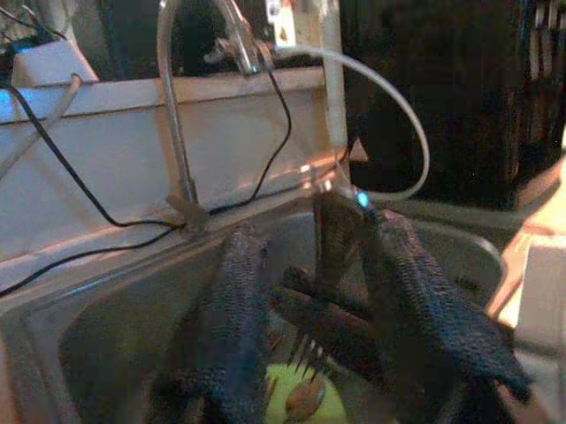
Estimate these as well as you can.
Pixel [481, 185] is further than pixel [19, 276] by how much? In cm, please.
9.1 centimetres
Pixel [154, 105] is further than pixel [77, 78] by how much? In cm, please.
9.8 centimetres
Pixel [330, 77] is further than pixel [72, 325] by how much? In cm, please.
26.1 centimetres
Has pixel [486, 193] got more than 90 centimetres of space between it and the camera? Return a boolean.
False
